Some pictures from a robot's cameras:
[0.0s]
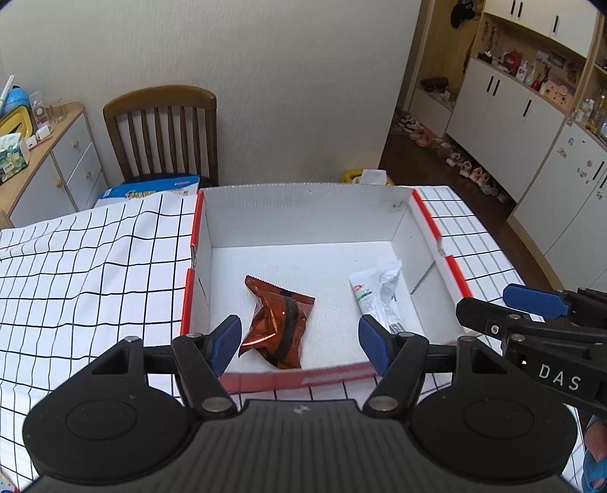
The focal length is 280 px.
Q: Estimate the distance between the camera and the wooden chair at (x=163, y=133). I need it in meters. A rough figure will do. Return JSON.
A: {"result_m": 0.89}
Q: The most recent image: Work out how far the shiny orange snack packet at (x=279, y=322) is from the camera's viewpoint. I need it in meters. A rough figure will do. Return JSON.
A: {"result_m": 0.27}
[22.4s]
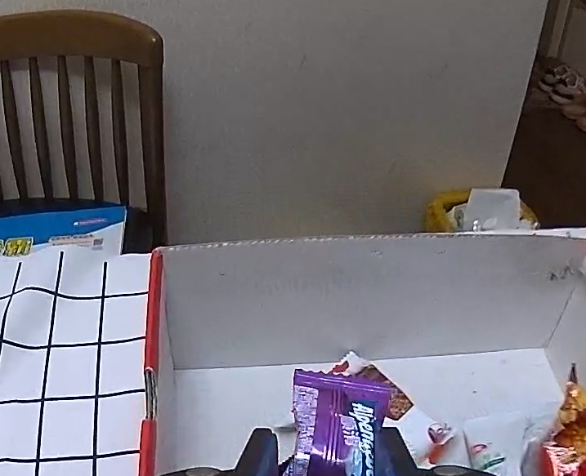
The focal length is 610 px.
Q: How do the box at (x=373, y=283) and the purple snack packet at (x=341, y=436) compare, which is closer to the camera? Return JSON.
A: {"result": "purple snack packet"}
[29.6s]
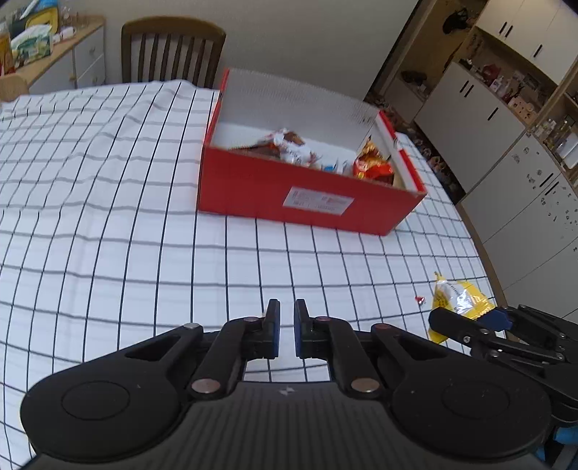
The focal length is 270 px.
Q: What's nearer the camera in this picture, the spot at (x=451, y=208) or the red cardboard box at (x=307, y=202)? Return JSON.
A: {"result": "red cardboard box at (x=307, y=202)"}
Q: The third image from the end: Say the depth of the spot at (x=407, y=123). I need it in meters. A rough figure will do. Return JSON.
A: {"result_m": 2.40}
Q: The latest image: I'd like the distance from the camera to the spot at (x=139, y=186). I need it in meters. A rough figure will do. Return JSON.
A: {"result_m": 0.31}
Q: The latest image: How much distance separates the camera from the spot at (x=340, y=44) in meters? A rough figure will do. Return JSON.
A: {"result_m": 0.97}
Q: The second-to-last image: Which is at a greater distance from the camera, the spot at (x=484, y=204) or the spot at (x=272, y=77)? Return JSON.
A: {"result": "spot at (x=484, y=204)"}
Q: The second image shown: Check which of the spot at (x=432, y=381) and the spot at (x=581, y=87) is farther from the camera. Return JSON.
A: {"result": "spot at (x=581, y=87)"}
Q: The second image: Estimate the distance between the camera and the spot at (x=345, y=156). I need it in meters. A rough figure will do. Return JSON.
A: {"result_m": 1.25}
